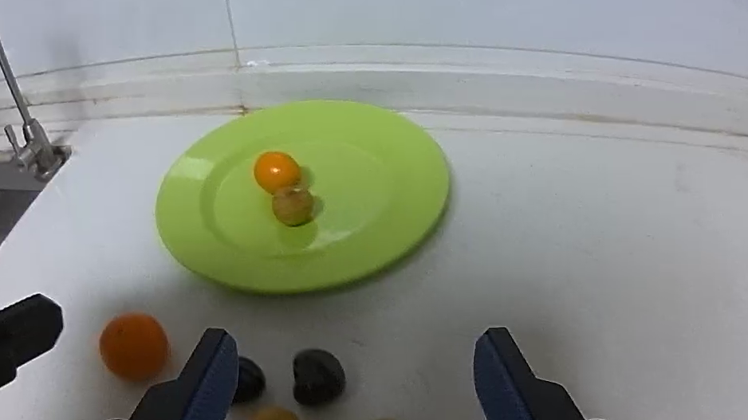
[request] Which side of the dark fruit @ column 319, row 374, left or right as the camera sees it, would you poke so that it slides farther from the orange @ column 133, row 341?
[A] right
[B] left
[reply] [B] left
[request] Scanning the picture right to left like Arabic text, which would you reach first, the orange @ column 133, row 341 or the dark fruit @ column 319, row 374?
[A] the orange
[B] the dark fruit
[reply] [B] the dark fruit
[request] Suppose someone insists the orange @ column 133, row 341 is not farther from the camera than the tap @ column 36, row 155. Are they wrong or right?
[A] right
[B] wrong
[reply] [A] right
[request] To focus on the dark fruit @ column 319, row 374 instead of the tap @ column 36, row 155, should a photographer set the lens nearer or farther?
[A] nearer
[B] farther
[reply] [A] nearer
